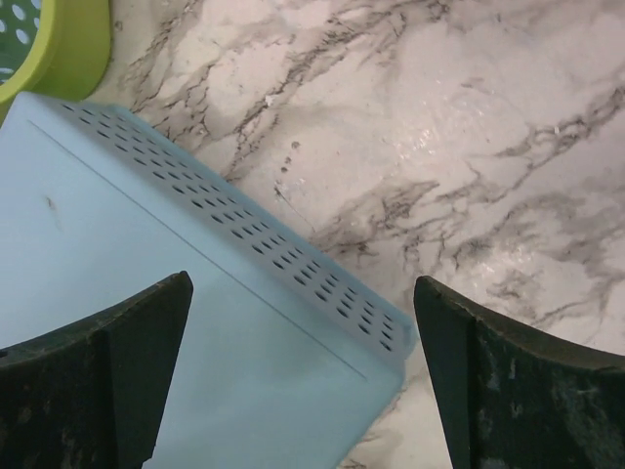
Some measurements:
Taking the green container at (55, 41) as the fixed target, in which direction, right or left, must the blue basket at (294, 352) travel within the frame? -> left
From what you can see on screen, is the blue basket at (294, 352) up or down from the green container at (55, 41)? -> down
